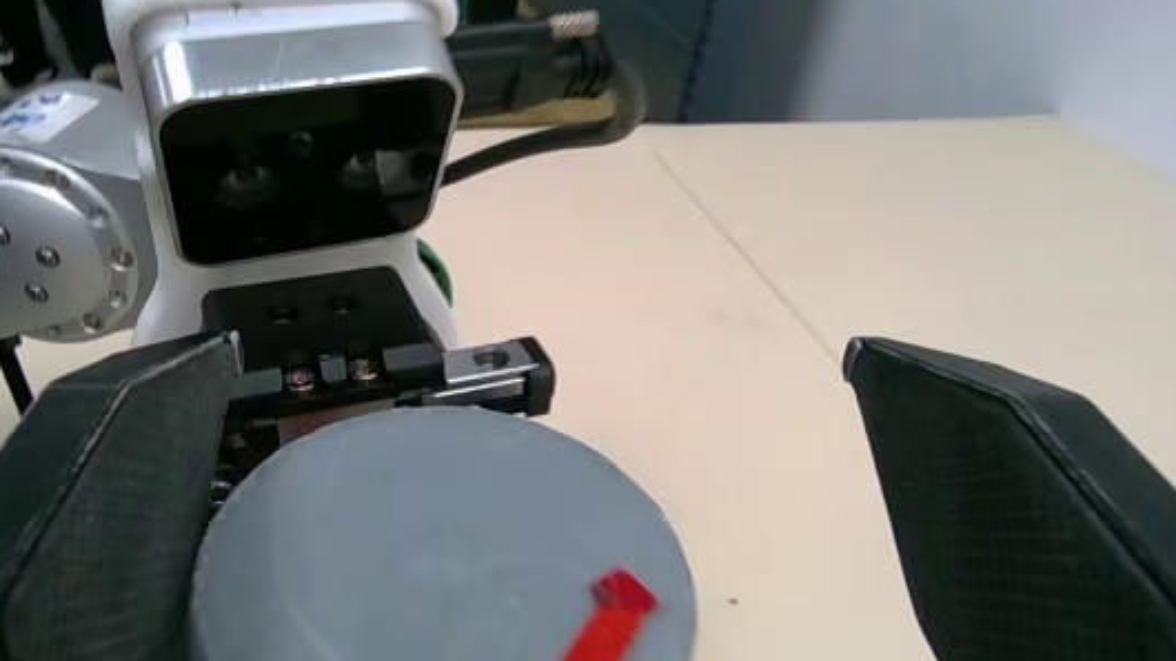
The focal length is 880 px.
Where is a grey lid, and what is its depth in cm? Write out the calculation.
Location: (447, 639)
Edges: (191, 642), (695, 642)
Apparent size = 695 - 191 = 504 px
True size ≈ 4.4 cm
Distance = focal length * true size / apparent size = 880 * 4.4 / 504 = 7.7 cm
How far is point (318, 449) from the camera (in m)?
0.09
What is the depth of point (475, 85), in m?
0.14
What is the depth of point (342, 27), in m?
0.12
